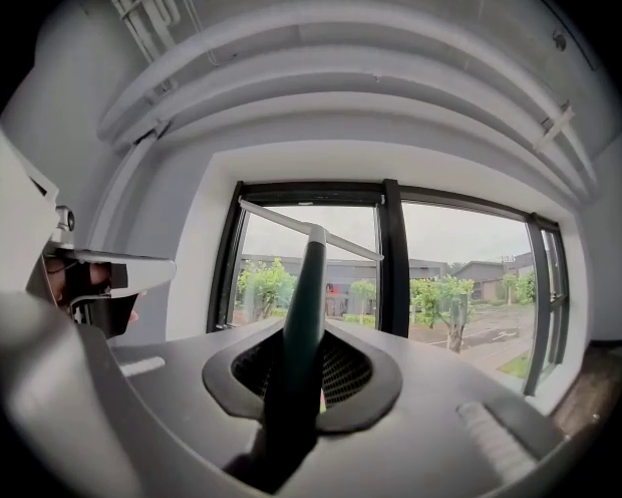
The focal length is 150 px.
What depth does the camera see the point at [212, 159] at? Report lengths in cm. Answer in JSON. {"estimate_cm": 62.3}
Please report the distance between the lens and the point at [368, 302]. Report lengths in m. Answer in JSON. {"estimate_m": 0.732}
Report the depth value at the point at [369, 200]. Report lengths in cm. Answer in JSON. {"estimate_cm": 76.3}
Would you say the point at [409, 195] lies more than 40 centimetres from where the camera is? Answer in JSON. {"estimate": true}
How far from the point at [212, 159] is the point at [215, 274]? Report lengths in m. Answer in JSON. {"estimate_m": 0.611}
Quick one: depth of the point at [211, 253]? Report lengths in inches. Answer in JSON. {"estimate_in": 27.9}
